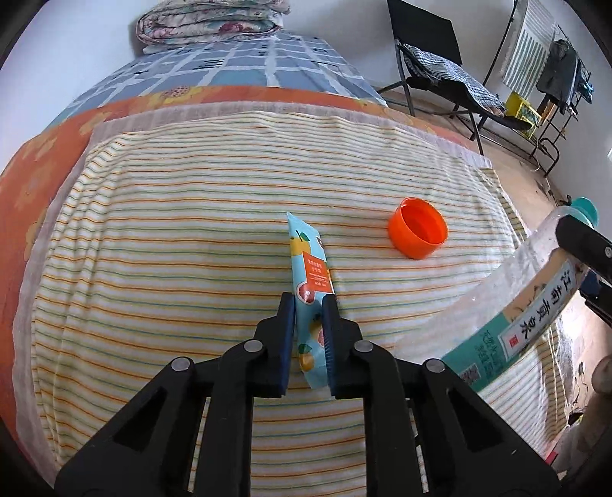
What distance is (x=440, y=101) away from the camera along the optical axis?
1361 mm

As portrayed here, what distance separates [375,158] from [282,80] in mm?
338

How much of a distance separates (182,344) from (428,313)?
0.523 feet

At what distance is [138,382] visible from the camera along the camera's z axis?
89 mm

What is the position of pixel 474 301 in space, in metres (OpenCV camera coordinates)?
(0.142, 0.051, 0.158)

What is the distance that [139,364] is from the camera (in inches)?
3.75

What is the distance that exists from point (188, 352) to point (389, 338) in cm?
11.9

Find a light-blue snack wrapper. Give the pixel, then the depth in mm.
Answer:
(311, 290), 120 mm

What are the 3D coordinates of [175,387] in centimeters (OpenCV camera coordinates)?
(-3.8, 4.3, 5.1)

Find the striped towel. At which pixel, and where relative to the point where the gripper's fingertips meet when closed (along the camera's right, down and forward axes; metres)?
(191,228), offset (-0.079, -0.044, 0.018)

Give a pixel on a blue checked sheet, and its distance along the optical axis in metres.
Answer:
(244,64), 0.488 metres

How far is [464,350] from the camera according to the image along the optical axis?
0.092 m

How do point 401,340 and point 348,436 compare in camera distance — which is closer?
point 348,436

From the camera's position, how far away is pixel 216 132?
0.211 metres

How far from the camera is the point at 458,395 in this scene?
4.8 centimetres

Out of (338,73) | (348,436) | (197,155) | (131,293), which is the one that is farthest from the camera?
(338,73)

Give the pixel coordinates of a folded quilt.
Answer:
[210, 23]

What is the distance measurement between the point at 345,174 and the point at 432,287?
12.2 centimetres

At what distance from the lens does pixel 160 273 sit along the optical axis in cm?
12.8

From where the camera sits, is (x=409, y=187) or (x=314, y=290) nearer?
(x=314, y=290)

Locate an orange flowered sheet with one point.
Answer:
(45,169)

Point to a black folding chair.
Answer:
(428, 30)

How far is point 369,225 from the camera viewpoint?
17.8cm
